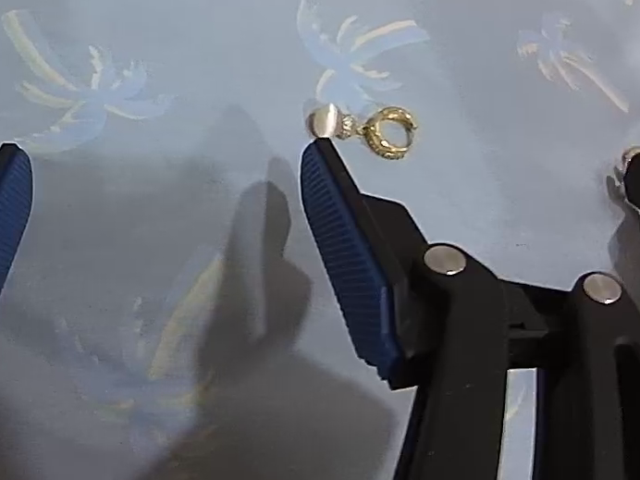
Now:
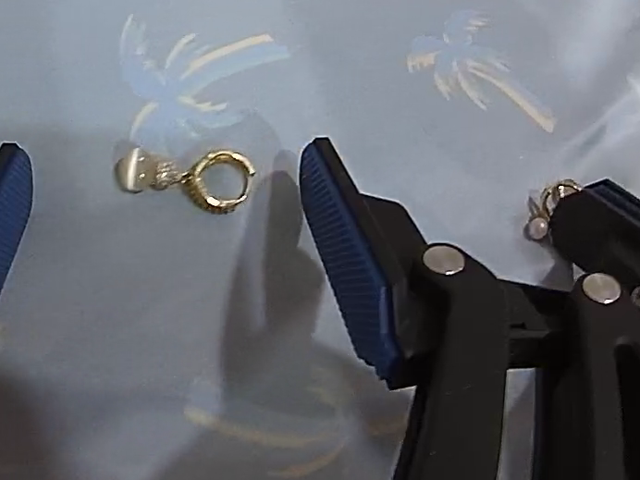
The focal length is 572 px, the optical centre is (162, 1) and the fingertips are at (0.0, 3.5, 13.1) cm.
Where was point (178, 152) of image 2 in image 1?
[356, 109]
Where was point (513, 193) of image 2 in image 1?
[596, 158]
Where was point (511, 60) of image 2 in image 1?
[595, 54]
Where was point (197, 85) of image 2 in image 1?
[364, 56]
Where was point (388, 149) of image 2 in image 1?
[502, 117]
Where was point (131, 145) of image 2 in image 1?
[320, 102]
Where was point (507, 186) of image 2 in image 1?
[592, 152]
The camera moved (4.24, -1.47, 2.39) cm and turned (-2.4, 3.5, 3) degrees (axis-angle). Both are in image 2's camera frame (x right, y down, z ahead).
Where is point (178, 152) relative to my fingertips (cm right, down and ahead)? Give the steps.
Same point in image 1: (356, 109)
Lens distortion: too large to triangulate
Estimated depth ≈ 13.4 cm
Right of the camera = (x - centre x) × depth / focal length = (178 - 162) × 13.4 / 572 = 0.4 cm
Down from the camera = (y - centre y) × depth / focal length = (152 - 1) × 13.4 / 572 = 3.5 cm
From the fingertips = (right, down, depth) - fingertips = (0.4, 3.5, 13.4) - (0.0, 3.5, 13.1) = (0.4, 0.0, 0.3) cm
Would the fingertips close on that exact spot? yes
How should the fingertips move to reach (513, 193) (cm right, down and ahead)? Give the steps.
Same point in image 1: (596, 158)
Lens distortion: noticeable, but triangulation still works here
Without the rotation = (596, 158) rotated by (2.4, -3.5, -3) degrees = (546, 106)
Disparity in y = 106 - 193 = -87 px
Pixels from centre = 106 - 1 = 105 px
Depth = (focal length × move down - pixels from centre × move ahead) / disparity = (572 × (-1.47) - 105 × 2.39) / (-87) = (-840.84 - 250.95) / (-87) = -1091.79 / (-87) = 12.5 cm
Right of the camera ≈ 9.4 cm
Down from the camera ≈ 5.1 cm
From the fingertips = (right, down, depth) - fingertips = (9.4, 5.1, 12.5) - (0.0, 3.5, 13.1) = (9.4, 1.6, -0.6) cm
Would the fingertips close on that exact spot? no
